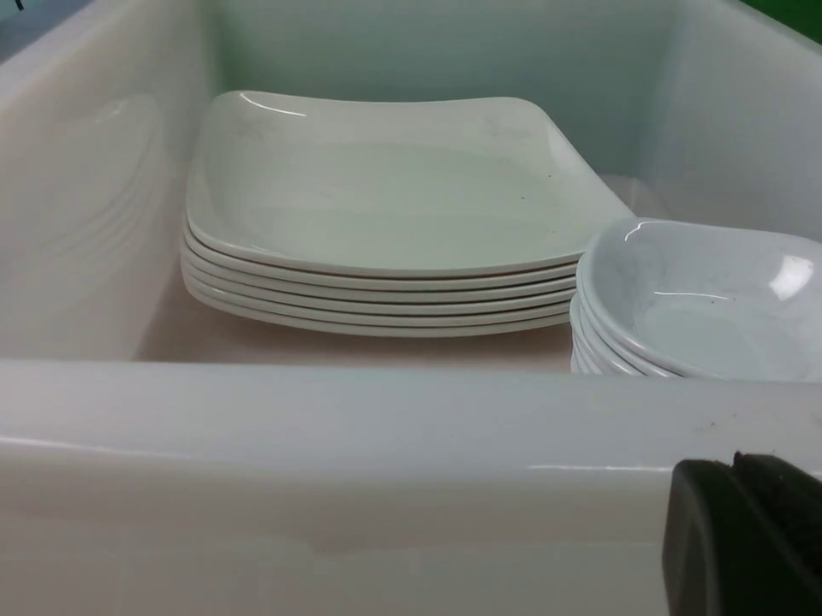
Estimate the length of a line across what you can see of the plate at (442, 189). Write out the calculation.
Physical size ≈ 22.5 cm
Opposite edges: (189, 181), (612, 192)
Size in the image = √((612 − 189)² + (192 − 181)²) = 423 px
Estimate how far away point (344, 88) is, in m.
0.55
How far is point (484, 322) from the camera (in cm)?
34.7
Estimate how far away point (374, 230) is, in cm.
42.7
